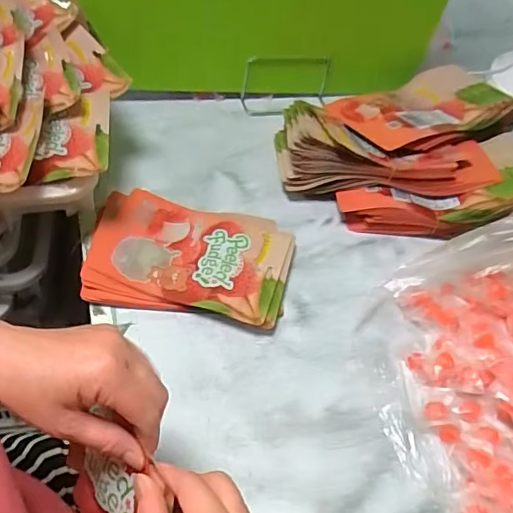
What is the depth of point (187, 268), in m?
0.651
